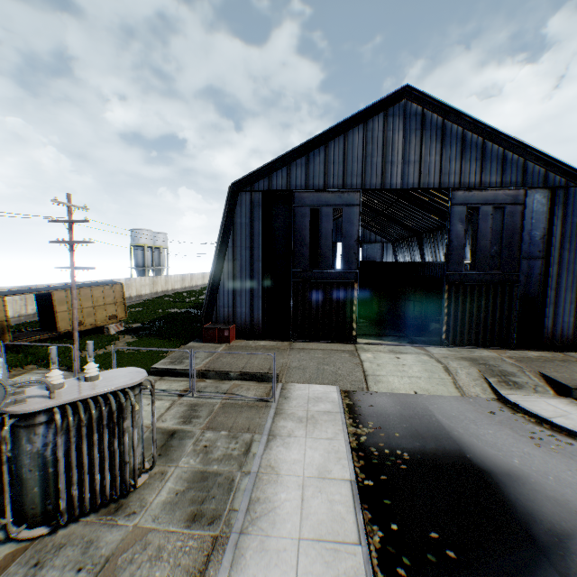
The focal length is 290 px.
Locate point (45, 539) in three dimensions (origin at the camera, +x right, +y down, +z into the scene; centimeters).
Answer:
(-527, 545, 626)

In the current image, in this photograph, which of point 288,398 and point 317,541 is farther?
point 288,398

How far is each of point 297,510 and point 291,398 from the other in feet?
19.5

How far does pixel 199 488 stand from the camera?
7.74 meters

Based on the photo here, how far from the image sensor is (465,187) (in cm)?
1884

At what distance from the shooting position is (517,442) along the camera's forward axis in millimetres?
10266

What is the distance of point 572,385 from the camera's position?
13539mm

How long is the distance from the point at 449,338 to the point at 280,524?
56.1 feet

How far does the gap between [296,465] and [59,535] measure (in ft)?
18.9

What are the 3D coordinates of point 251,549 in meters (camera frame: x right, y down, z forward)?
(-0.79, 5.52, 6.10)

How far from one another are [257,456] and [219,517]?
227 centimetres

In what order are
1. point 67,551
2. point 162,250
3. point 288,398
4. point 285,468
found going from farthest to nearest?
point 162,250 → point 288,398 → point 285,468 → point 67,551

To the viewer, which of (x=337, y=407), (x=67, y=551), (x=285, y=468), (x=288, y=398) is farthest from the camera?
(x=288, y=398)

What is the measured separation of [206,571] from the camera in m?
5.66

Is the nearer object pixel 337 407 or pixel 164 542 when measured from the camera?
pixel 164 542

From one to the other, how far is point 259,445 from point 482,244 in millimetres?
18416

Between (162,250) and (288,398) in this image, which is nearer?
(288,398)

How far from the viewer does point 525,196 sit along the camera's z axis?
60.2 ft

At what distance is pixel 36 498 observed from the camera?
6.29m

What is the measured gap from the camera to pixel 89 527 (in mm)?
6551

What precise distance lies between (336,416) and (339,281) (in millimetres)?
10253

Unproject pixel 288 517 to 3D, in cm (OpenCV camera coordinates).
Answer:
(-1, 546, 689)

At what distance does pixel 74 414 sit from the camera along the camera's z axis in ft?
21.8
